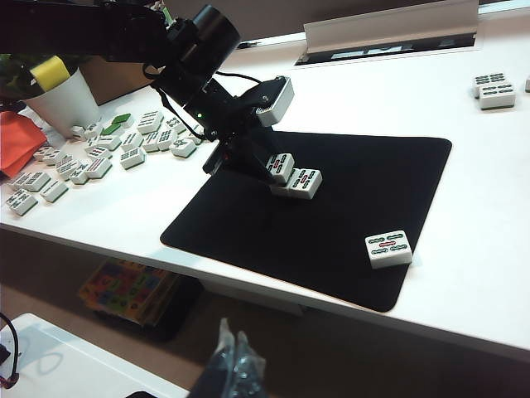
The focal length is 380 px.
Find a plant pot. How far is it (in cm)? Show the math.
Position in the image: (69, 105)
Edges: (45, 120), (91, 93)
Apparent size = √((91 - 45)² + (120 - 93)²) = 53 px
Real size ≈ 12.9 cm
Depth = focal length · real size / apparent size = 380 · 12.9 / 53 = 92.5 cm
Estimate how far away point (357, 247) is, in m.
0.455
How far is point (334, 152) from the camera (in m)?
0.600
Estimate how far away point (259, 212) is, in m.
0.555
